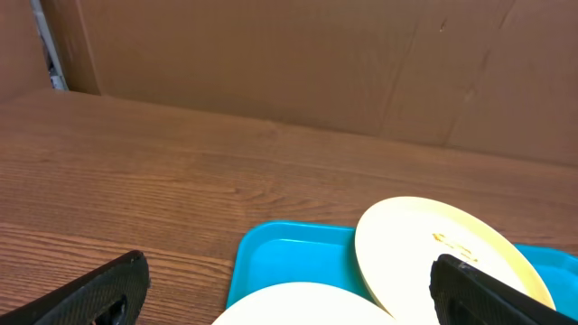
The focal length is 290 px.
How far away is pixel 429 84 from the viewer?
55.1cm

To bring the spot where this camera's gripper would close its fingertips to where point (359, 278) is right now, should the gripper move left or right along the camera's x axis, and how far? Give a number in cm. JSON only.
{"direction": "right", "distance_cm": 7.1}

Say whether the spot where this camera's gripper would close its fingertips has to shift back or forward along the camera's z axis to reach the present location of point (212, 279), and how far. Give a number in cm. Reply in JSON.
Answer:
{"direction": "forward", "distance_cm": 17.9}

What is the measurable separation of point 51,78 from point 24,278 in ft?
1.90

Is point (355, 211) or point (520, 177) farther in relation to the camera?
point (520, 177)

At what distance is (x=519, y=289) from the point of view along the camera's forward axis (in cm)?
28.6

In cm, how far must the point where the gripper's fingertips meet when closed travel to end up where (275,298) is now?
12.7

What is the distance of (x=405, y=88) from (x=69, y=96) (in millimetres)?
664

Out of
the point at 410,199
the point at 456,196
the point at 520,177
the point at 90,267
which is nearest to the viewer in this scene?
the point at 90,267

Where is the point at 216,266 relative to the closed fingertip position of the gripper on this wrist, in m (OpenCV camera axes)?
(-0.072, 0.068, 0.192)

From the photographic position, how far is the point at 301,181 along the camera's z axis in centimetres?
43.4

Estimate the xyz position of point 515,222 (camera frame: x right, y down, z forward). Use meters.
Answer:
(0.322, 0.085, 0.415)

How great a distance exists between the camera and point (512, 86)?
0.54 metres

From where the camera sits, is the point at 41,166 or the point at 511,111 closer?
the point at 41,166

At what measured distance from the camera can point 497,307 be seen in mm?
66

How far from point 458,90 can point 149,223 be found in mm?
565

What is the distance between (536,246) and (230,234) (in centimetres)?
39.0

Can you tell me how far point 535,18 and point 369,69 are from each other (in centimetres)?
27.2

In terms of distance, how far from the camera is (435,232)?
33.9 centimetres

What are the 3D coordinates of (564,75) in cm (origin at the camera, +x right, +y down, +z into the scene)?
(49.1, -15.8, 52.2)

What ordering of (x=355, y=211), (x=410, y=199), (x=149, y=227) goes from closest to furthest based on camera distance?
(x=149, y=227) < (x=410, y=199) < (x=355, y=211)

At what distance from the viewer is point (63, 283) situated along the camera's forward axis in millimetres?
251

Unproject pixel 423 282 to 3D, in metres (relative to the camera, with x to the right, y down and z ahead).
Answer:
(0.131, 0.117, 0.288)

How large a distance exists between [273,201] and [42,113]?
1.488 ft

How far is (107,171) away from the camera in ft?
1.30

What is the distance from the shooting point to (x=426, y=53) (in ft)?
1.71

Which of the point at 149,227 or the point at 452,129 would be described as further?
the point at 452,129
